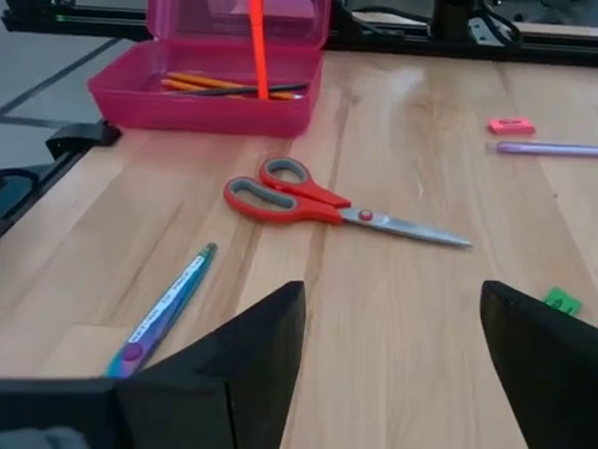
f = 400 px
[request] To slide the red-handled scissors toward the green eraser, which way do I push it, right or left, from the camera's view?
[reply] right
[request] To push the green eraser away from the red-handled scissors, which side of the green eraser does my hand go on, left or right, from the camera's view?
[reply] left
